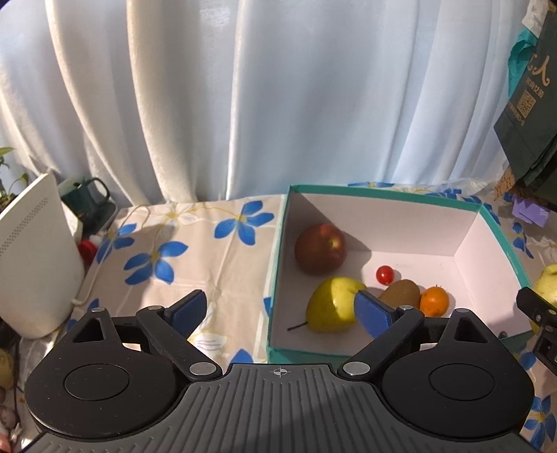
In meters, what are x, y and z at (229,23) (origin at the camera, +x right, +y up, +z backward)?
(-0.067, 0.279, -0.266)

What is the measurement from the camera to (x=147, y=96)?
1.000 ft

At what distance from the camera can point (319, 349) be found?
266 millimetres

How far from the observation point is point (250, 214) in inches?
17.29

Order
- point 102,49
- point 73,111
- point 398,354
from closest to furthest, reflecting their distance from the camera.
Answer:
point 398,354, point 102,49, point 73,111

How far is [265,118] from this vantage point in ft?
1.242

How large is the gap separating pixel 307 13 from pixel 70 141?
481 millimetres

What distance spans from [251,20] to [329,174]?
0.316 meters

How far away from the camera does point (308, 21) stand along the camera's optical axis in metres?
0.281

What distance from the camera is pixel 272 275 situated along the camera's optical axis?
1.136ft

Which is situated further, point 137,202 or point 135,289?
point 137,202

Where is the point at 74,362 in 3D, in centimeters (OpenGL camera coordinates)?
(-5.6, -3.6, -4.8)

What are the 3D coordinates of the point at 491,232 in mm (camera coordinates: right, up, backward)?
(288, -3, -266)

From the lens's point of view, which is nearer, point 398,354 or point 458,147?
point 398,354

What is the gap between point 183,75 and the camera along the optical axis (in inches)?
12.18

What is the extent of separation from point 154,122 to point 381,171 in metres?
0.436

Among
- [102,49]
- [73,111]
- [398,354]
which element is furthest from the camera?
[73,111]

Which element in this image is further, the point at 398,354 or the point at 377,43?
the point at 377,43

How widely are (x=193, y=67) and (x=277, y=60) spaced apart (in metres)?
0.122

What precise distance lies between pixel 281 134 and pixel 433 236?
289mm

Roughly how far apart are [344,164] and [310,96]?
0.519 ft

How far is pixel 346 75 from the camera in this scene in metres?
0.356

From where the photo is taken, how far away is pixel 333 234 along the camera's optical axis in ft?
1.040
